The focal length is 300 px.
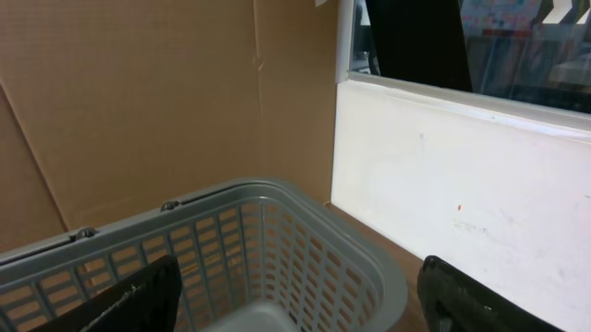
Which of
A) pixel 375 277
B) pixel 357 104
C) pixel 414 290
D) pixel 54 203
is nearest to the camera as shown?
pixel 375 277

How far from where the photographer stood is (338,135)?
2.595 ft

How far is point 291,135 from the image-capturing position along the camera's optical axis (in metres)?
0.703

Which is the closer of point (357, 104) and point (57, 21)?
point (57, 21)

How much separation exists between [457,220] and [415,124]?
211 millimetres

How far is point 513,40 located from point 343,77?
0.348 m

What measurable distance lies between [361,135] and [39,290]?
2.083 feet

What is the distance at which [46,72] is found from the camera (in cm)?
39.3

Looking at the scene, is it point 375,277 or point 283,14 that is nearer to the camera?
point 375,277

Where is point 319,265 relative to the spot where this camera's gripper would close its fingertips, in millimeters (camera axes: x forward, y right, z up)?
(298, 30, -96)

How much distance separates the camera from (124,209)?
52.0cm

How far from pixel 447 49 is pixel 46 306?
716 millimetres

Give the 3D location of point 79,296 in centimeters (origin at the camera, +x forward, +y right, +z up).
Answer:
(35.9, -26.3, -15.8)

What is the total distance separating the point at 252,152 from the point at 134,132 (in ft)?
0.781

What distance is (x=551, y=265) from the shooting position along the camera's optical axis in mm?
493

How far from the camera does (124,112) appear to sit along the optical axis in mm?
466

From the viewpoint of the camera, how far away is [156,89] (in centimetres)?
48.4

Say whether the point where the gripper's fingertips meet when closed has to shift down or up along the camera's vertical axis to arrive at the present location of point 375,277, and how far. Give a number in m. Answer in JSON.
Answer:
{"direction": "down", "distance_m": 0.081}

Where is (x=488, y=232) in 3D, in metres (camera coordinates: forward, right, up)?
(0.559, 0.358, -0.125)

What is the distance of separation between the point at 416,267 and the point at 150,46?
26.57 inches

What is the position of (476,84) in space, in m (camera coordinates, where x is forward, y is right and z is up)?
(0.538, 0.324, 0.148)

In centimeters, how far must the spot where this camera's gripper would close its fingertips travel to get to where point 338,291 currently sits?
30.9

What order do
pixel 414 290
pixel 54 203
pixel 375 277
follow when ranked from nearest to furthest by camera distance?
pixel 375 277, pixel 54 203, pixel 414 290

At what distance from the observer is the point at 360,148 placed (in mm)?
745

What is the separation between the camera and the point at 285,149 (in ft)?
2.327

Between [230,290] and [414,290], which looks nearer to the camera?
[230,290]

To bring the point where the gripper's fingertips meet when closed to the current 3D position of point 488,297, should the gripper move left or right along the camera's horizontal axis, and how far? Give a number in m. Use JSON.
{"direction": "right", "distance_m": 0.044}
